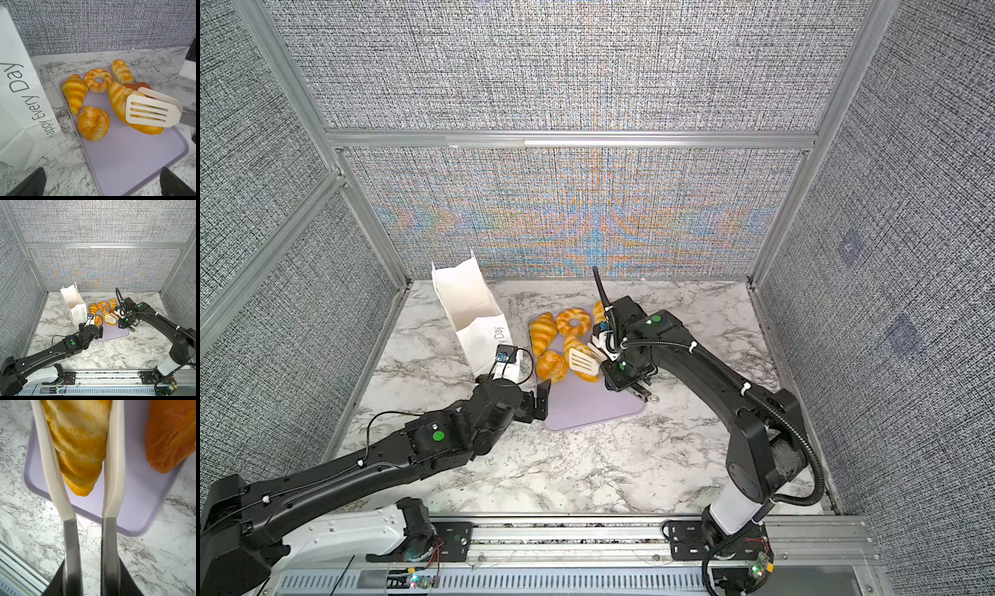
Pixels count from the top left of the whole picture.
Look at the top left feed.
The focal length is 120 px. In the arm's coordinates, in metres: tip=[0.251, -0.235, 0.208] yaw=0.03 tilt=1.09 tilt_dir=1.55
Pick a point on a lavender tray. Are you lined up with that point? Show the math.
Lavender tray: pixel (128, 163)
Where the gripper would land if it went straight down: (91, 188)
Error right in the picture ≈ 0.090 m
Error up in the picture ≈ 0.049 m
Picture right, in the arm's axes = (cos(yaw), sin(yaw)) = (cos(0.03), sin(0.03)) = (1.000, 0.030)
Picture up, in the arm's axes = (-sin(yaw), cos(yaw)) = (-0.030, 1.000)
Move = error right · picture right + error up · picture up = 0.090 · (1.000, 0.030) + 0.049 · (-0.030, 1.000) = (0.089, 0.052) m
Target = tip + move = (0.251, -0.235) + (0.089, 0.052) = (0.340, -0.183) m
Distance to move = √(0.089² + 0.052²) = 0.103 m
Lined up (within 0.02 m)? 0.103 ≥ 0.02, so no
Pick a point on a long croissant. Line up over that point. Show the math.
Long croissant: pixel (117, 97)
Where the gripper would land if it went straight down: (91, 188)
Error right in the picture ≈ 0.043 m
Error up in the picture ≈ 0.141 m
Picture right, in the arm's axes = (cos(yaw), sin(yaw)) = (cos(0.03), sin(0.03)) = (1.000, 0.030)
Picture up, in the arm's axes = (-sin(yaw), cos(yaw)) = (-0.030, 1.000)
Move = error right · picture right + error up · picture up = 0.043 · (1.000, 0.030) + 0.141 · (-0.030, 1.000) = (0.039, 0.142) m
Target = tip + move = (0.251, -0.235) + (0.039, 0.142) = (0.290, -0.093) m
Distance to move = √(0.039² + 0.142²) = 0.147 m
Lined up before moving (within 0.02 m)? 0.147 ≥ 0.02, so no
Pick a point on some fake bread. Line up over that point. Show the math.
Fake bread: pixel (93, 123)
Where the gripper would land if it went straight down: (91, 188)
Error right in the picture ≈ -0.003 m
Error up in the picture ≈ 0.125 m
Picture right, in the arm's axes = (cos(yaw), sin(yaw)) = (cos(0.03), sin(0.03)) = (1.000, 0.030)
Picture up, in the arm's axes = (-sin(yaw), cos(yaw)) = (-0.030, 1.000)
Move = error right · picture right + error up · picture up = -0.003 · (1.000, 0.030) + 0.125 · (-0.030, 1.000) = (-0.007, 0.125) m
Target = tip + move = (0.251, -0.235) + (-0.007, 0.125) = (0.244, -0.110) m
Distance to move = √((-0.007)² + 0.125²) = 0.125 m
Lined up before moving (within 0.02 m)? 0.125 ≥ 0.02, so no
